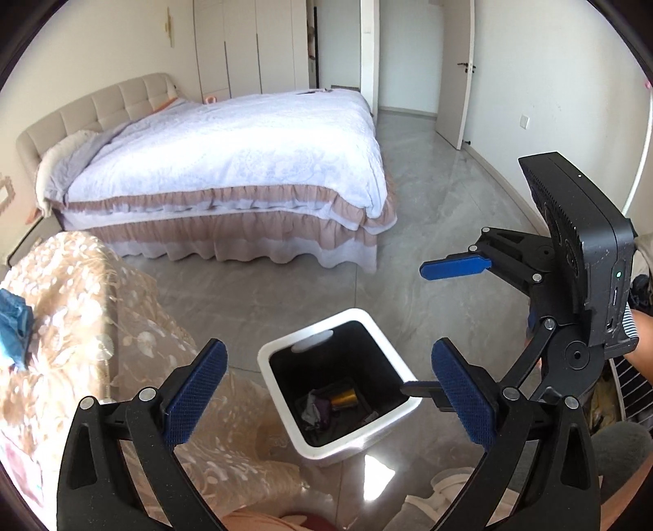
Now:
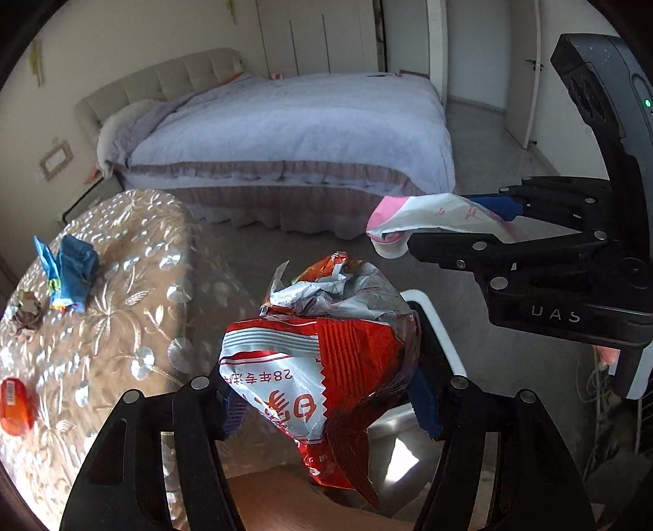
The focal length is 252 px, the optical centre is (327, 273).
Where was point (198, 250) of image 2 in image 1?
[120, 298]
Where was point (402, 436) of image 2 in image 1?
[372, 453]
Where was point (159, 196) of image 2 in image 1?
[84, 239]
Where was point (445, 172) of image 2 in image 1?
[375, 183]
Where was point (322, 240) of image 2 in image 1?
[258, 266]
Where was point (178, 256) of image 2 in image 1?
[97, 309]
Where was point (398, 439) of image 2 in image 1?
[368, 456]
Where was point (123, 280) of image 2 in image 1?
[53, 336]
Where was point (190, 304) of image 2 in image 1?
[112, 361]
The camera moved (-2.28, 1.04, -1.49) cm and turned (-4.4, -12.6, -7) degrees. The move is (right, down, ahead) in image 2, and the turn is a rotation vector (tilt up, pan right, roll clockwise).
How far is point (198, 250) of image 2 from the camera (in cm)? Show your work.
Same point in image 1: (120, 298)
Lens distortion: too large to triangulate
Depth ≈ 21.8 cm
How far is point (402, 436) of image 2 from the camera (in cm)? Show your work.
Same point in image 1: (372, 453)
Lens distortion: too large to triangulate
Depth ≈ 50.2 cm
